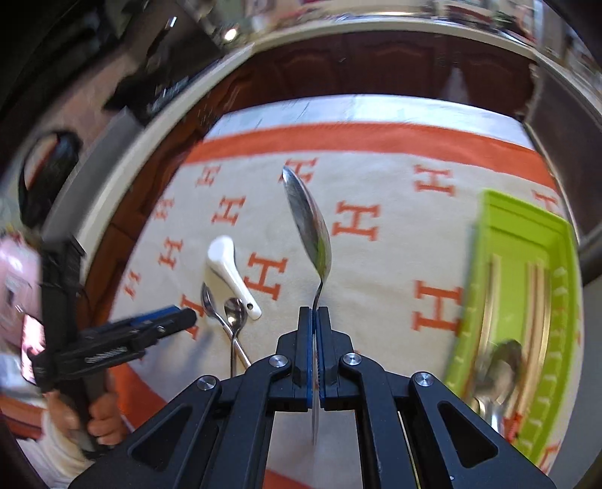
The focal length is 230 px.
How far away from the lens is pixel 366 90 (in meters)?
0.705

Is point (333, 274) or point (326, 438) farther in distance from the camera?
point (333, 274)

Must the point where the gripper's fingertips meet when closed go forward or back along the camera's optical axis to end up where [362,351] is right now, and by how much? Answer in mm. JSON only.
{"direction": "forward", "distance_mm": 51}

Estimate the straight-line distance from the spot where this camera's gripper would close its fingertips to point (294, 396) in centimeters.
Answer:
6.6

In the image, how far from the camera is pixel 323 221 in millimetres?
134

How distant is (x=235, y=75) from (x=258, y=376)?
2.899 ft

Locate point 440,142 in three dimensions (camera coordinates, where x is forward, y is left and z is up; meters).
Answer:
(0.251, -0.177, 0.159)

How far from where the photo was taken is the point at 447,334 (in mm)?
164

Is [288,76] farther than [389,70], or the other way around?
[288,76]

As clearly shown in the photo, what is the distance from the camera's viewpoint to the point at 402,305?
0.614 ft

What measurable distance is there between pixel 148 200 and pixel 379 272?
526mm

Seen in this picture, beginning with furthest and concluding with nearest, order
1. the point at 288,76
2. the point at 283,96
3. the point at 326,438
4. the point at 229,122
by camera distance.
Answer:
the point at 283,96 → the point at 288,76 → the point at 229,122 → the point at 326,438

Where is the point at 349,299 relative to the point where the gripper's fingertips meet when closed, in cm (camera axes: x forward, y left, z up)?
(7.4, -3.3, 0.0)

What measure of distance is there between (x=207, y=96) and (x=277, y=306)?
25.98 inches

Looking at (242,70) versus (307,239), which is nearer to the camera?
(307,239)

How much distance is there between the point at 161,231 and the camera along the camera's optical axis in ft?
1.084

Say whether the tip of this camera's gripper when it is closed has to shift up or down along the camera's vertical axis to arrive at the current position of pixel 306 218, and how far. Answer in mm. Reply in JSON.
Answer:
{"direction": "up", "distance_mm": 59}

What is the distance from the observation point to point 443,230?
20.3cm

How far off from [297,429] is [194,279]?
0.687ft

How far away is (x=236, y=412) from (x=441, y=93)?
99.9 cm

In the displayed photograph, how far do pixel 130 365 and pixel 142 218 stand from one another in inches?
13.40

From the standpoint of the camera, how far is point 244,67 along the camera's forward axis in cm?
60.1

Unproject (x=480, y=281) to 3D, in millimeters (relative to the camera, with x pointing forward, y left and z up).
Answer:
(139, -127, -18)

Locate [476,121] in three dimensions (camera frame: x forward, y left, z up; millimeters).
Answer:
(259, -276, 229)

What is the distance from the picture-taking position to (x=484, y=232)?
0.488 feet

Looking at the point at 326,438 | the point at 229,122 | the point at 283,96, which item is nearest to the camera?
the point at 326,438

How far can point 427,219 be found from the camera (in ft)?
0.700
